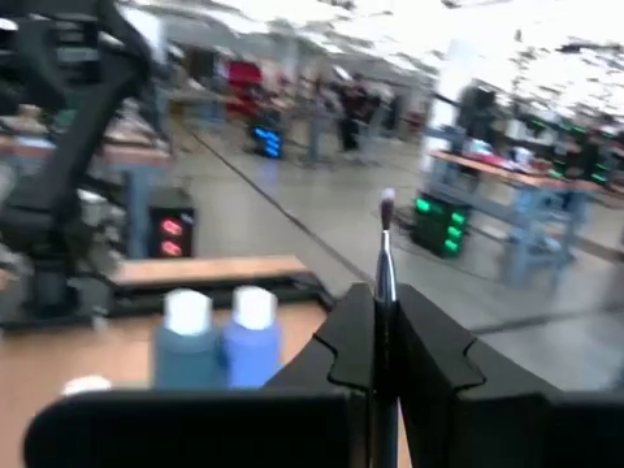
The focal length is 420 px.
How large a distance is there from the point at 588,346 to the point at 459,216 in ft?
4.431

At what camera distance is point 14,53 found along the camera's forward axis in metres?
0.322

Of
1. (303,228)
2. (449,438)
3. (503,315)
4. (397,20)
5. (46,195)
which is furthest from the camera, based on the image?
(397,20)

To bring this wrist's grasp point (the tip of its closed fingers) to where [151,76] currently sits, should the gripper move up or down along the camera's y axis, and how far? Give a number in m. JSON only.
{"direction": "up", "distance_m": 0.245}

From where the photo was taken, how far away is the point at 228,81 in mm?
5557

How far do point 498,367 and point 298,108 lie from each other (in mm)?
5793

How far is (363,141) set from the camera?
5604mm

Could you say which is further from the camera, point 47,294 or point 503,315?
point 503,315

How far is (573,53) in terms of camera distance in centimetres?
367.1

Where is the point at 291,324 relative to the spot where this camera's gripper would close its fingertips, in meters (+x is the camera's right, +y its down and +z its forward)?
(-0.047, 0.112, 0.506)

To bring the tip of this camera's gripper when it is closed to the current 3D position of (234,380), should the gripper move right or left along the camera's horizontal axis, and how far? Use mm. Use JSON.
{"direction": "left", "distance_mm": 78}

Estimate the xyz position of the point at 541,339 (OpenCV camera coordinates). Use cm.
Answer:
(133.6, 61.6, 235.3)

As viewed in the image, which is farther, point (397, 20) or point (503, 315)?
point (397, 20)

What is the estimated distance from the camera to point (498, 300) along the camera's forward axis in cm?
278.2

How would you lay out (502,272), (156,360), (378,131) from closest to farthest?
(156,360) < (502,272) < (378,131)

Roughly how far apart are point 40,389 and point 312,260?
262.7 cm

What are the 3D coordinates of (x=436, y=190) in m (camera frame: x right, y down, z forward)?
(1.092, -0.383, 3.624)

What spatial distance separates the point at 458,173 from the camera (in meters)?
3.680

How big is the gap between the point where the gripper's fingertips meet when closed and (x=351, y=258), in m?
3.076

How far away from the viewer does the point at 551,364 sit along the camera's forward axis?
2.115 m

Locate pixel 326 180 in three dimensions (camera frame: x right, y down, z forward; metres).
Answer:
(0.206, -0.699, 5.468)

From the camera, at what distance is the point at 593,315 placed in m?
2.737

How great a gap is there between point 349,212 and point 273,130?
203.0cm

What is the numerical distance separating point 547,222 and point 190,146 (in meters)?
4.645

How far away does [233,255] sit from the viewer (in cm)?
297.2

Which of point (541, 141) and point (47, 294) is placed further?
point (541, 141)

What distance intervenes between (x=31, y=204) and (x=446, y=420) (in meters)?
0.554
